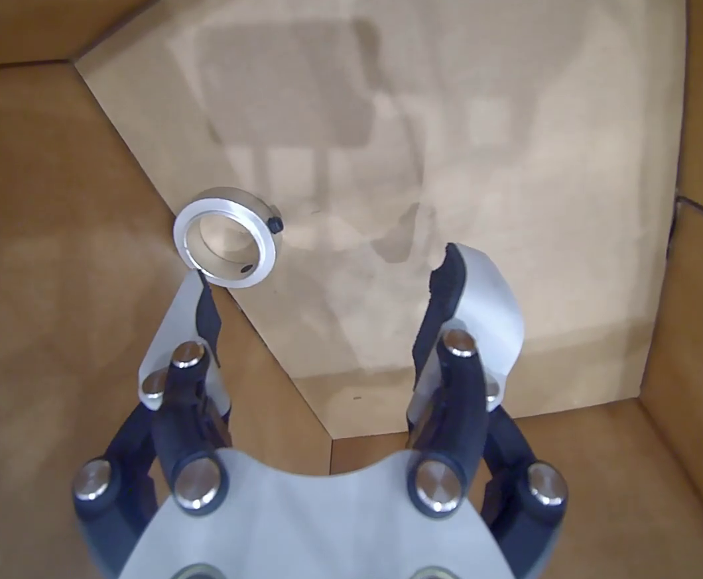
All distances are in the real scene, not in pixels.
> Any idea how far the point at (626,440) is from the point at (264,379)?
9.1in.
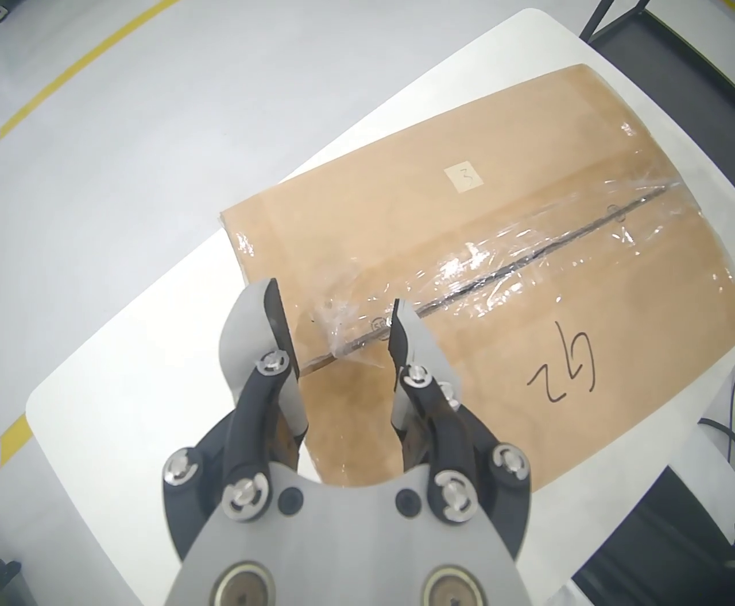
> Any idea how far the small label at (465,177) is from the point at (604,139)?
4.3in.
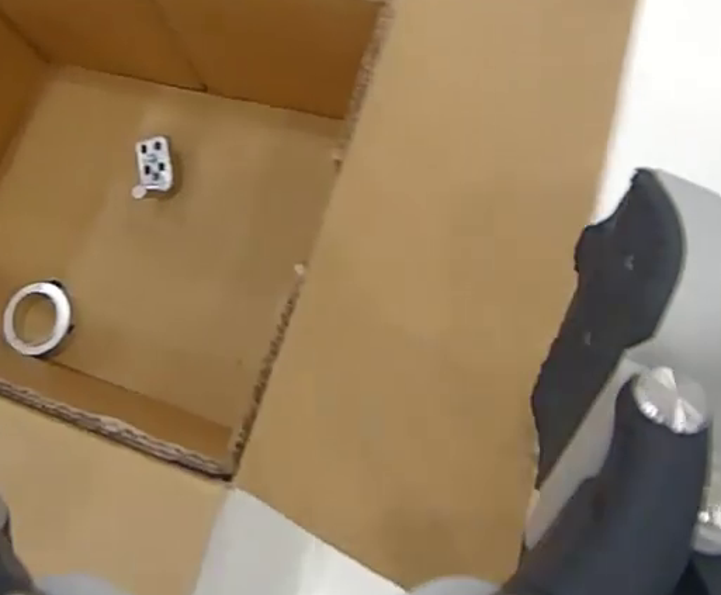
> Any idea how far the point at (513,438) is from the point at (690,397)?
5.0in.
